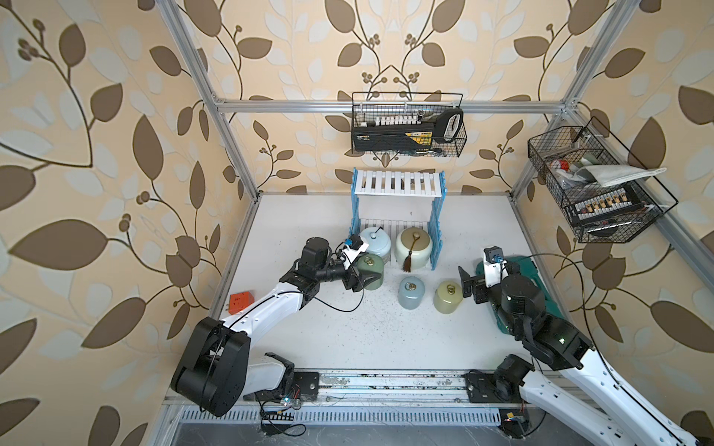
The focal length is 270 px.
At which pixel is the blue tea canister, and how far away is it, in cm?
(411, 289), 84.5 cm
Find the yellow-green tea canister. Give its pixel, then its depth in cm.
(448, 295), 83.8 cm
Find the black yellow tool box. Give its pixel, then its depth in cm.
(384, 136), 84.3 cm
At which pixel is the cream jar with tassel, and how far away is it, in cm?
(414, 246), 90.7 cm
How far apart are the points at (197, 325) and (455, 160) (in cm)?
102.4
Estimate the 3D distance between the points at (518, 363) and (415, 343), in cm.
28.1
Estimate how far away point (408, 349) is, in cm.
82.4
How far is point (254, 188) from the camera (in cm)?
123.5
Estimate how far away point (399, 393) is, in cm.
75.0
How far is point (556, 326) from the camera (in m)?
0.507
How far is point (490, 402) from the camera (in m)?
0.726
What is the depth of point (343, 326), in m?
0.869
